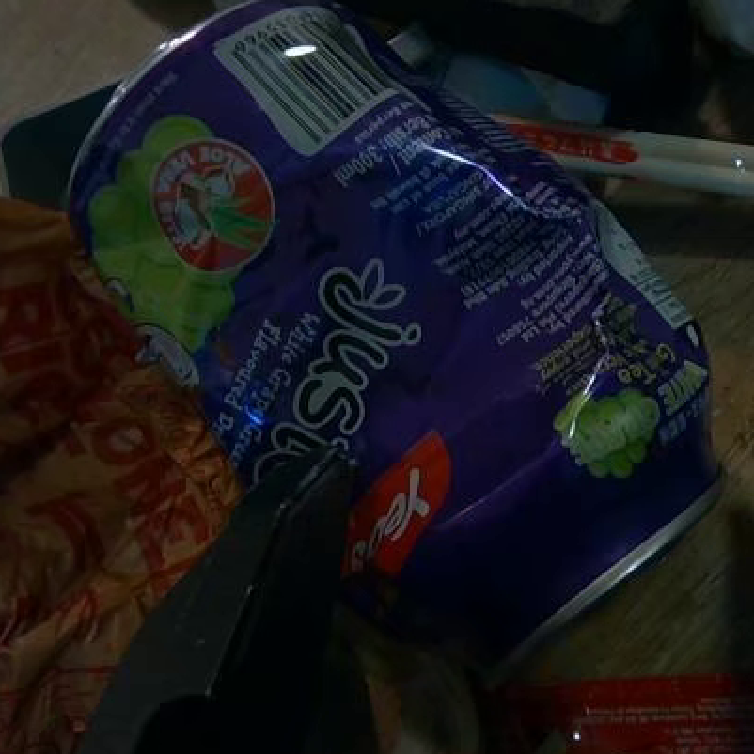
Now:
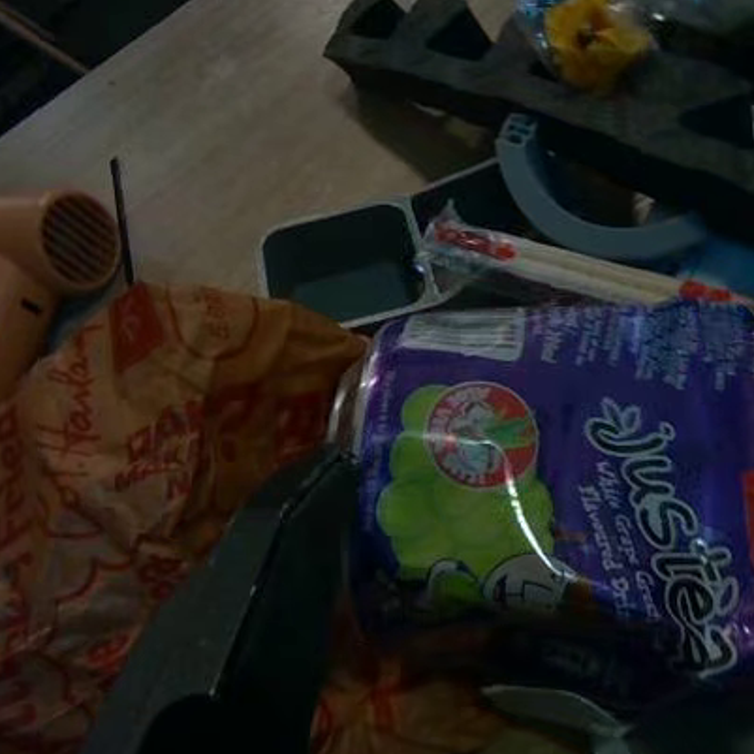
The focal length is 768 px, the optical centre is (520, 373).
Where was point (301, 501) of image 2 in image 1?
on the gripper
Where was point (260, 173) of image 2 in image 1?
[35, 71]
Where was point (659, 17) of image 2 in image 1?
out of view
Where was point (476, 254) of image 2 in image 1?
hidden
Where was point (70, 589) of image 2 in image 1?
out of view
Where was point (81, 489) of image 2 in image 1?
out of view
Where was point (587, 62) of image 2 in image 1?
out of view
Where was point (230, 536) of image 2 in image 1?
on the gripper
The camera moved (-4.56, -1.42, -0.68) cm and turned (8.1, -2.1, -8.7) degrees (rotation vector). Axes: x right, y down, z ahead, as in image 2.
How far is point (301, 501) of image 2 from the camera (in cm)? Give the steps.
Same point in image 1: it moves with the camera, so can't triangulate
Depth by eye ≈ 8.7 cm
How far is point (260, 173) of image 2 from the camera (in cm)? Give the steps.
Same point in image 1: (35, 71)
Lens distortion: small
Corrected for the turn = (35, 71) rotated by (-8.1, 2.1, 8.7) degrees = (135, 133)
Shift in x = 135 − 260 = -125 px
Pixels from centre = 135 − 520 = -385 px
Depth = (focal length × move right − pixels from centre × move ahead) ÷ shift = (768 × (-4.56) − (-385) × (-0.68)) ÷ (-125) = (-3502.08 − 261.8) ÷ (-125) = -3763.88 ÷ (-125) = 30.1 cm
